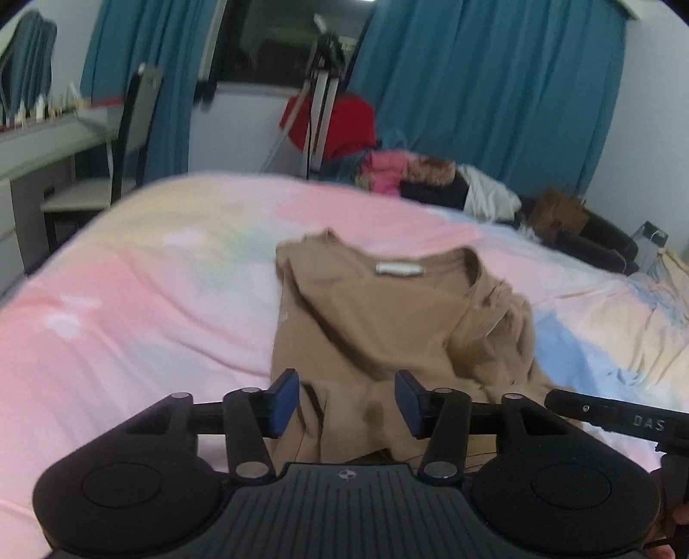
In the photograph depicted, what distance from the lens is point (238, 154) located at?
4.683 ft

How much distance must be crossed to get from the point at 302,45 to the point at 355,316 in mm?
1710

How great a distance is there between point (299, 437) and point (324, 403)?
27 millimetres

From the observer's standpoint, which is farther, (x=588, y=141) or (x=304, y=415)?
(x=588, y=141)

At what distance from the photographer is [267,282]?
0.30 m

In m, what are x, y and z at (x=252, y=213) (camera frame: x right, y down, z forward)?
(-0.127, -0.114, 0.407)

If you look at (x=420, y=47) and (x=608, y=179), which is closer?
(x=420, y=47)

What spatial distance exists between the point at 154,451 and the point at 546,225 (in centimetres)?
185.3

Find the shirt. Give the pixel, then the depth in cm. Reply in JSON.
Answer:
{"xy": [387, 326], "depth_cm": 24.2}

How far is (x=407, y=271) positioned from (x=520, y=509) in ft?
1.10

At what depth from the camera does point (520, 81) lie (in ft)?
4.08

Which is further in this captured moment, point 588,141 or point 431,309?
point 588,141

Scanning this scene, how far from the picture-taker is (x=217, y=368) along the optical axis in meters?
0.21

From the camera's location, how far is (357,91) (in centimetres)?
124.6

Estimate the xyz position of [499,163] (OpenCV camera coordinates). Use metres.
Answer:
(0.839, -0.752, 1.523)

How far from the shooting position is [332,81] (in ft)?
3.24

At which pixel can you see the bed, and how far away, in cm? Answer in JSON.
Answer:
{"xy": [128, 310], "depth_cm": 22.5}

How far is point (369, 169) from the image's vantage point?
1.28m

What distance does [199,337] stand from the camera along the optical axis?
22.7cm
